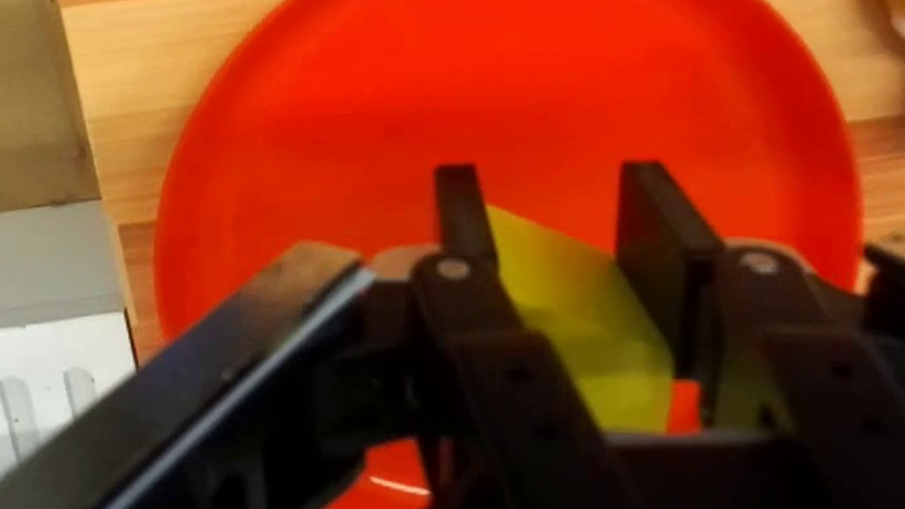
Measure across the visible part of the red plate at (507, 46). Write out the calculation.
Physical span ≈ 17.2 cm
Edge pixels: (203, 93), (862, 223)
Span in the image = √((862 - 203)² + (223 - 93)²) = 672 px
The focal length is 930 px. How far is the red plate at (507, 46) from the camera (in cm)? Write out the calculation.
Distance = focal length · physical span / span in the image = 930 · 17.2 / 672 = 23.8 cm
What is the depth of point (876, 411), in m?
0.088
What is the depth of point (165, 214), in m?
0.239
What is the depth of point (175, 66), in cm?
24.3
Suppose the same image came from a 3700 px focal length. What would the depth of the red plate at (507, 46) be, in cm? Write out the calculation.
Distance = focal length · physical span / span in the image = 3700 · 17.2 / 672 = 94.7 cm
